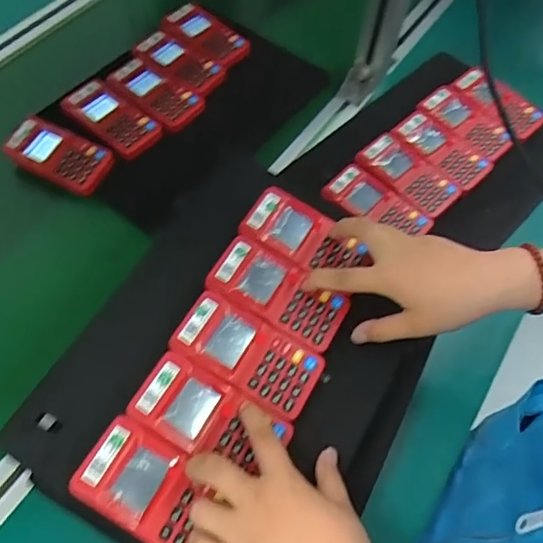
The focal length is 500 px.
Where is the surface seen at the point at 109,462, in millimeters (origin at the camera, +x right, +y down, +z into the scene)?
(-118, 139, 368)

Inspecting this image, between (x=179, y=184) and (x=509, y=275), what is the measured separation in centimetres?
36.1

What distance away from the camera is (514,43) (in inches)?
31.61

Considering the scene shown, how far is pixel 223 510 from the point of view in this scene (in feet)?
1.066

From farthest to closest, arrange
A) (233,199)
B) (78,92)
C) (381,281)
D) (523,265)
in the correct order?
(78,92), (233,199), (381,281), (523,265)

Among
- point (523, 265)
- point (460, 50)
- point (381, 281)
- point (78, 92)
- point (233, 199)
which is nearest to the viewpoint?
point (523, 265)

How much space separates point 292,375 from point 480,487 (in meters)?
0.181

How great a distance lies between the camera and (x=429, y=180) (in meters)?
0.581

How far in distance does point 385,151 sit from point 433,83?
222 millimetres

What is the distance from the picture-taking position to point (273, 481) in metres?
0.332

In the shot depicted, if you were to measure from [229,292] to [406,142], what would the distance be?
1.009 ft

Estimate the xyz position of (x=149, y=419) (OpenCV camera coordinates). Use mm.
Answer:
(-93, 113, 384)

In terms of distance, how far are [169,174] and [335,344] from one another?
0.908ft

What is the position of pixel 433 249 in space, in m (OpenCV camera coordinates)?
(0.130, -0.018, 0.403)

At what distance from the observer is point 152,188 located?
23.21 inches

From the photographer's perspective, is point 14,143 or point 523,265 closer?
point 523,265

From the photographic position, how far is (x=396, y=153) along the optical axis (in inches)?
23.34

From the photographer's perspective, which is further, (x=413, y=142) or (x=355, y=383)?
(x=413, y=142)

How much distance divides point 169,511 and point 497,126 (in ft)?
1.829

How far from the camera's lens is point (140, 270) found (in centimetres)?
52.9

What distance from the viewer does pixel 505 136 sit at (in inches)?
23.96

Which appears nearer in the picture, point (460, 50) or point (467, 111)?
point (467, 111)

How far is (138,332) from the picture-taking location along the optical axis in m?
0.547
